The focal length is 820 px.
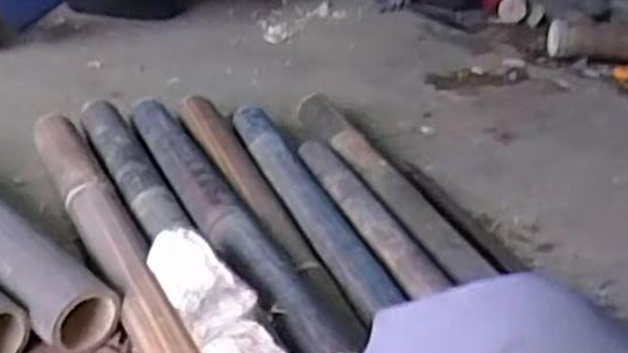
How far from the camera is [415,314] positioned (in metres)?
0.22

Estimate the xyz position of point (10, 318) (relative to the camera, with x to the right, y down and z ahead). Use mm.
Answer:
(-292, 138, 817)

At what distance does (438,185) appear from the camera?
113.3cm

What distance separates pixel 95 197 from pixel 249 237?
21.7 centimetres

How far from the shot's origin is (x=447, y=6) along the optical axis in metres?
1.63

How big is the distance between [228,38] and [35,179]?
1.746 ft

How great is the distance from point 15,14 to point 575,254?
1.05 m

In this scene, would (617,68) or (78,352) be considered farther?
(617,68)

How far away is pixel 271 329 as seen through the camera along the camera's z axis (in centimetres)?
74.7

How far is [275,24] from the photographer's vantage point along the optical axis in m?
1.62

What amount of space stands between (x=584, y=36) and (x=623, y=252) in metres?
0.55

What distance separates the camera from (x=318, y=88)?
1301mm

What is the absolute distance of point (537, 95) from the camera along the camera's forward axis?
4.428ft

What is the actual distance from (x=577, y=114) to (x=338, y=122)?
1.313ft

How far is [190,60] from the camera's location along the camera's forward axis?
1434mm

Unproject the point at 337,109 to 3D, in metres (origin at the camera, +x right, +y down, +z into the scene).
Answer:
(0.036, -0.101, 1.235)

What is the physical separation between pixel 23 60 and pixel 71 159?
0.44 metres

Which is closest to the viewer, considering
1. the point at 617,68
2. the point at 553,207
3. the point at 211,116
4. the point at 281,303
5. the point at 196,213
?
the point at 281,303

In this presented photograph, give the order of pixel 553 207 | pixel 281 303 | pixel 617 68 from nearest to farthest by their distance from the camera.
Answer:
pixel 281 303 < pixel 553 207 < pixel 617 68

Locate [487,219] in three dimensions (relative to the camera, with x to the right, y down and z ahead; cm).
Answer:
(23.0, 5.6, 107.2)

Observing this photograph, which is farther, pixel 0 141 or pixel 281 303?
pixel 0 141

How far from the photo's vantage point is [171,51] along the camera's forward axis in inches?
58.04

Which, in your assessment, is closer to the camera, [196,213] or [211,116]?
[196,213]
